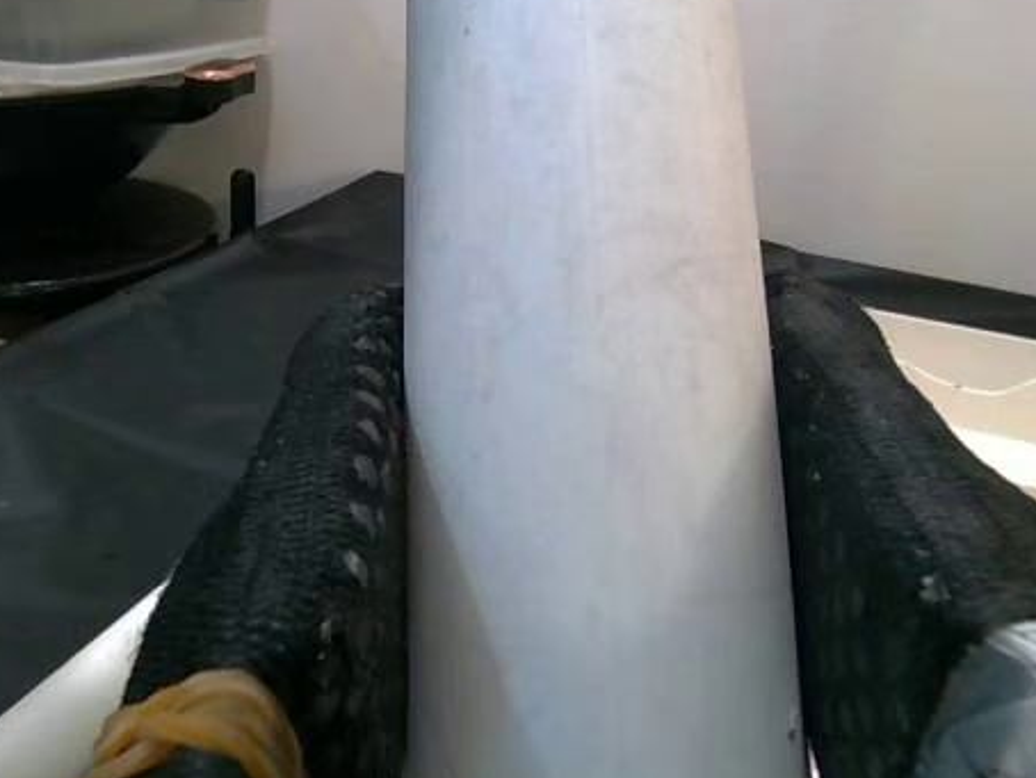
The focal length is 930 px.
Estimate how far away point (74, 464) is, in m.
0.363
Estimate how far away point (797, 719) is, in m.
0.072
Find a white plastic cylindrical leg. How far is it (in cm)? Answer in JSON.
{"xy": [610, 706], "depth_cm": 6.8}
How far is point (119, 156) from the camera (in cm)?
64.1
